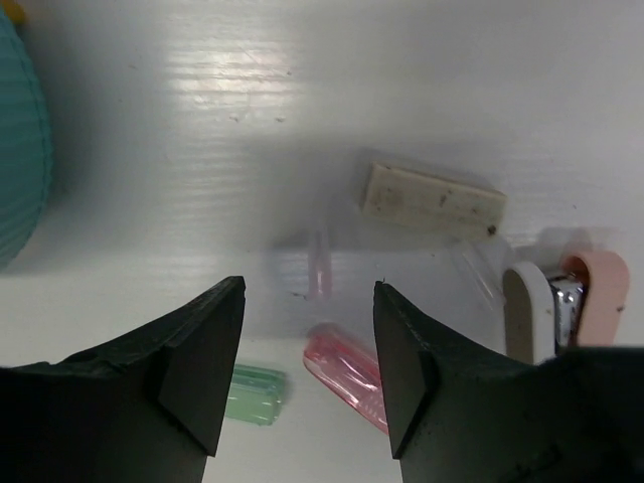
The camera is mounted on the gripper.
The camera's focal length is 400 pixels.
For point (458,459) versus point (287,298), closer to the camera is point (458,459).
From the viewpoint of this photo, point (143,248) is 17.1 cm away.
The camera sees point (13,320) at a depth of 18.6 cm.
Point (90,144) appears at a camera distance of 15.3 cm.
Measured from the camera, point (484,257) is 17.1 cm away.
